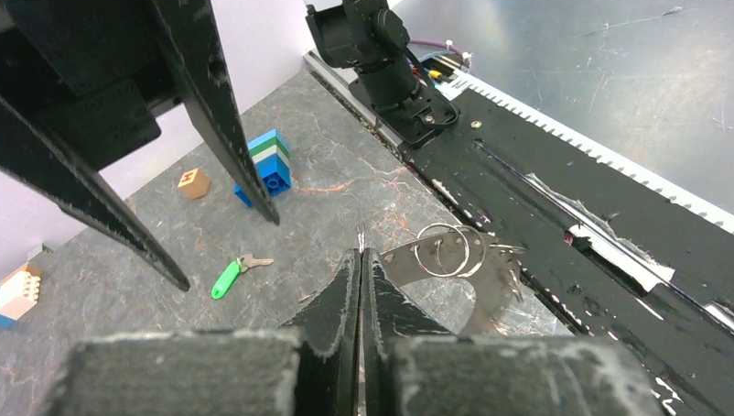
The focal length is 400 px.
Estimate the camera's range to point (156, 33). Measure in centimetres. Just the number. 15.2
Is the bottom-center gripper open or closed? It looks closed, with its fingertips together.
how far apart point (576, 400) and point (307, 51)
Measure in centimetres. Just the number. 77.9
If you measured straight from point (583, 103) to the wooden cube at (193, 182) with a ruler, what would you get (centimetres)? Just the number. 50.2
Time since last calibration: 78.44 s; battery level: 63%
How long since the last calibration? It has been 78.44 s since the last calibration.
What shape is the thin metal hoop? It is round, like a circle.
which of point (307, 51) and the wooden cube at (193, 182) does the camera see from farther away point (307, 51)
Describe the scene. A gripper points over a worn grey surface holding toy blocks, a key with a green tag and a flat metal piece with a ring. Another pair of dark gripper fingers reaches in from the upper left. A black robot arm part stands in the background beside a dark strip with a white toothed edge.
